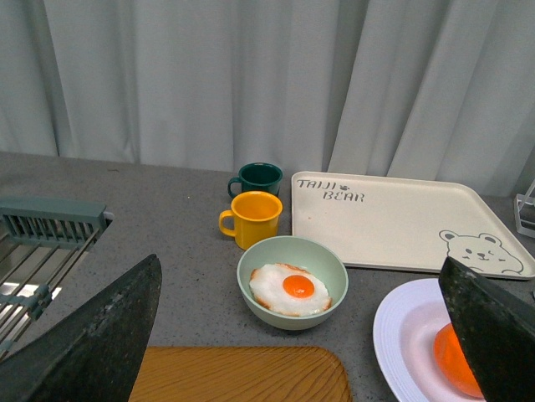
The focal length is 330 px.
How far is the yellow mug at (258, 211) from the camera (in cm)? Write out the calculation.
Actual size ≈ 9.2 cm
Edges: (234, 239), (273, 195)
Size in the image = √((273 - 234)² + (239 - 195)²) = 59 px
Distance = focal length × actual size / size in the image = 330 × 9.2 / 59 = 51.5 cm
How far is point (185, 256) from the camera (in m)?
0.507
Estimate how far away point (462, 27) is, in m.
0.536
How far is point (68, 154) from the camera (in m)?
0.768
